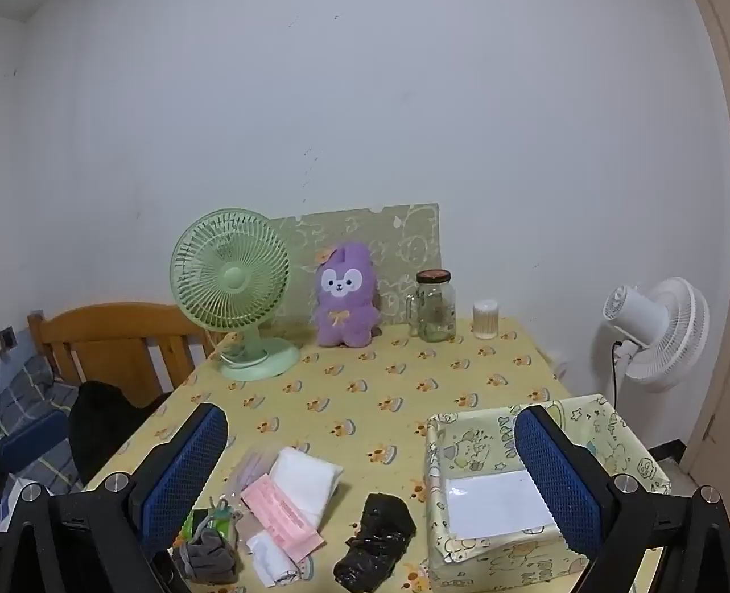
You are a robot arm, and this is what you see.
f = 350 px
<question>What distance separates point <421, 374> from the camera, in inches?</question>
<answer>23.5 inches</answer>
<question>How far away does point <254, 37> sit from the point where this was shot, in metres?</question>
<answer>0.663 metres</answer>
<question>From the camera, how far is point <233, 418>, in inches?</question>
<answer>20.3 inches</answer>
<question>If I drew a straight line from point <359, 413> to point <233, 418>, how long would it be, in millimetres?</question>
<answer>205 millimetres</answer>
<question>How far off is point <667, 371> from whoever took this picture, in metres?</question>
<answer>0.531 metres</answer>
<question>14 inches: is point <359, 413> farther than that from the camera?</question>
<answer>yes</answer>
